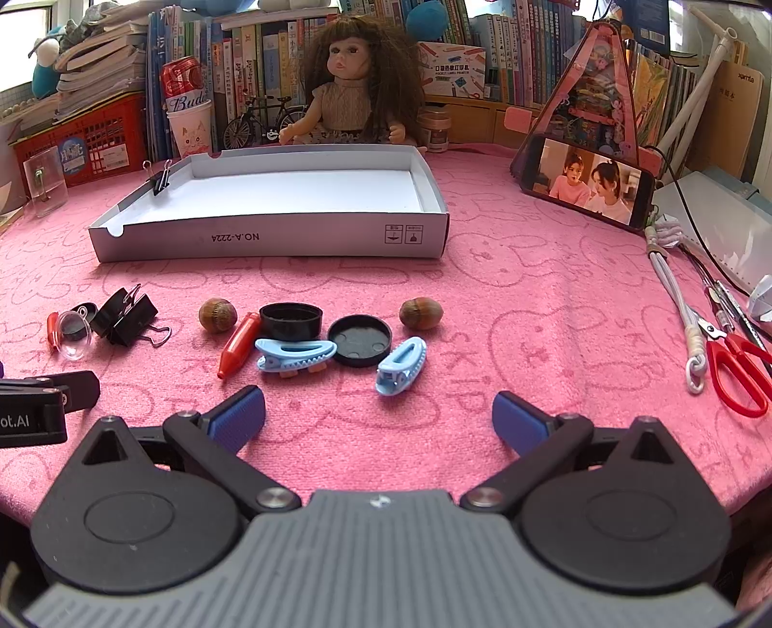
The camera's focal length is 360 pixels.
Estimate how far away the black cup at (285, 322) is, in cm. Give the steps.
True span ≈ 3.1 cm
Edges: (261, 322), (322, 322)
Span in pixels = 322 - 261 = 61 px
Depth = focal length · true span / span in pixels = 360 · 3.1 / 61 = 18.3 cm
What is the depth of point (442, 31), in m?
0.466
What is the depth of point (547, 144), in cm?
37.5
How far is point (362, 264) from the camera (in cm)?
25.1
